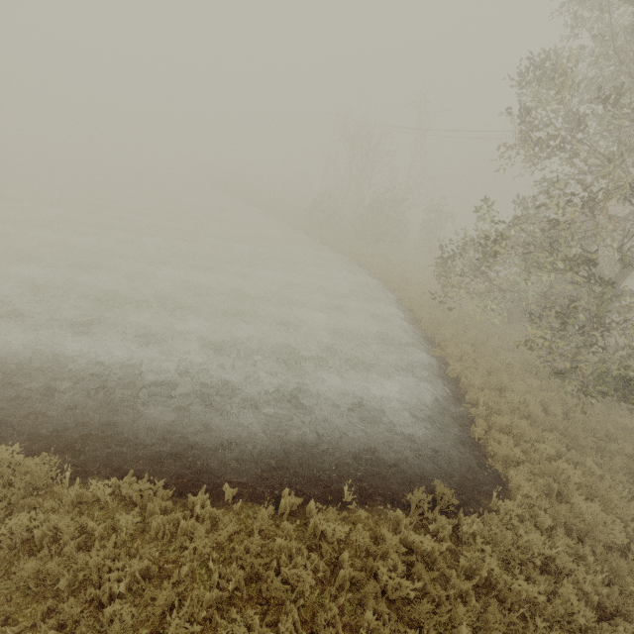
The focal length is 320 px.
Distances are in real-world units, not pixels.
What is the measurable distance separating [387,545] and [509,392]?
25.3 ft

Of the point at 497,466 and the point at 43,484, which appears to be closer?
the point at 43,484

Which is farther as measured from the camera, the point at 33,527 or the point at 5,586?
the point at 33,527

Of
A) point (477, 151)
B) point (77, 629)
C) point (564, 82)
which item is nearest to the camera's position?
point (77, 629)

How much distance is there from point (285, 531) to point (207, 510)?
1.46m

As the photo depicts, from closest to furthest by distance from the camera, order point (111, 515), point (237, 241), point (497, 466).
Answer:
point (111, 515)
point (497, 466)
point (237, 241)

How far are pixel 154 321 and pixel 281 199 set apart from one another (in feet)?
114

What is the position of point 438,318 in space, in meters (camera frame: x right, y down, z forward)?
(6.48, 0.08, 16.92)

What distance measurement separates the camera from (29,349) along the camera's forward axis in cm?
873

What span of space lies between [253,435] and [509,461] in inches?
274

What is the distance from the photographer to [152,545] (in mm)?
4965

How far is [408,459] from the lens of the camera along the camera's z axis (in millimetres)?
8102

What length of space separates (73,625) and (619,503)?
11.0m

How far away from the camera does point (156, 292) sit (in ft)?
44.8

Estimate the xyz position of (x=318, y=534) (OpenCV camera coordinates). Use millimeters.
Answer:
(27, 4014, 5852)

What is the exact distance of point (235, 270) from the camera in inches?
723

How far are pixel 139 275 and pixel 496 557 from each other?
16076 millimetres

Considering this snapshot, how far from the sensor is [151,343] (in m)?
10.2

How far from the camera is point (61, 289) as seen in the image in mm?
12070

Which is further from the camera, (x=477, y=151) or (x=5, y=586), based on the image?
(x=477, y=151)

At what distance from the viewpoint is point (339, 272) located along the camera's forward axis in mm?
21672

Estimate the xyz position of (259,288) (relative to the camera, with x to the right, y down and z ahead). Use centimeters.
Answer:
(-305, -149, 1669)
